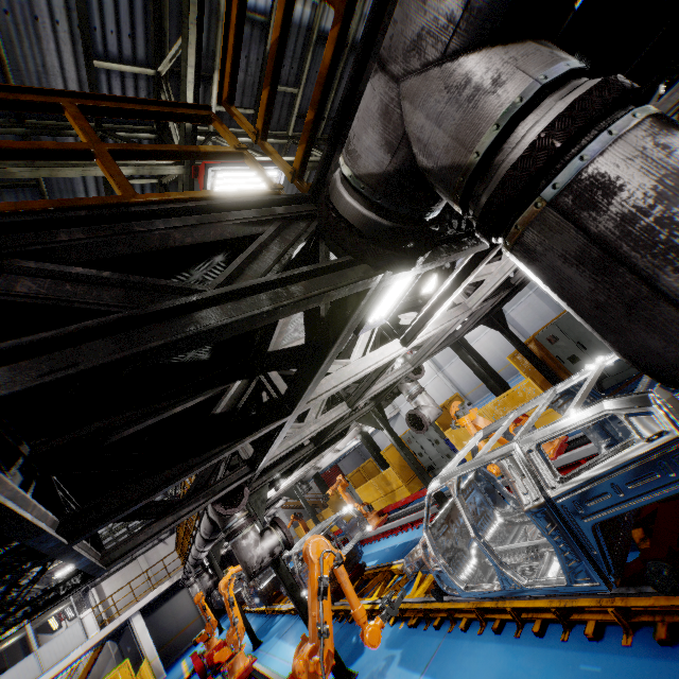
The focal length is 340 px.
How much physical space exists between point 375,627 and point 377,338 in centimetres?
393

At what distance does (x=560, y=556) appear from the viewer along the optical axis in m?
3.12

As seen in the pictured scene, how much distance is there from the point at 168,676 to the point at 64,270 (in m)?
26.8

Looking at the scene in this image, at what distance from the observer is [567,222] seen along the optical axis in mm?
894

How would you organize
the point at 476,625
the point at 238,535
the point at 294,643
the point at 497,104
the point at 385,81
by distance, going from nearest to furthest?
the point at 497,104 < the point at 385,81 < the point at 476,625 < the point at 238,535 < the point at 294,643

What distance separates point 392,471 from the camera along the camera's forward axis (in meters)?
15.2

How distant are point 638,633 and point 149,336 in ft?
15.1

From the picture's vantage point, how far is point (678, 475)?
2287 millimetres

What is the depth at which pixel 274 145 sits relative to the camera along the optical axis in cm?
784

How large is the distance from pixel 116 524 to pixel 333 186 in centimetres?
2939

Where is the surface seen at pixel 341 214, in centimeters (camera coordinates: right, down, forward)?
(1, -56, 152)

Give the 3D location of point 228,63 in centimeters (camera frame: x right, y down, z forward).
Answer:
(-84, -209, 256)

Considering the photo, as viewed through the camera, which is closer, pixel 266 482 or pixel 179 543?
pixel 266 482

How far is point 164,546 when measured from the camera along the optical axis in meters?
32.6

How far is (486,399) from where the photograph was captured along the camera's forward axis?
2731 cm

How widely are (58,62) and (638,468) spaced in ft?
26.2

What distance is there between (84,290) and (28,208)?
2.19 ft

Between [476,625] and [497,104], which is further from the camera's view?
[476,625]

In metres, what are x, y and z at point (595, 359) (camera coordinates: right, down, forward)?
(6.92, 0.53, 9.17)

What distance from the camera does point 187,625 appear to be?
24109mm

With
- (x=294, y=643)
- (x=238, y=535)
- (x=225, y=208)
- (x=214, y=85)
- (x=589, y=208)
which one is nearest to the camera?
(x=589, y=208)

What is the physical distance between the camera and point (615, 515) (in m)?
2.66

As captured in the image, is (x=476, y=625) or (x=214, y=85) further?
(x=214, y=85)
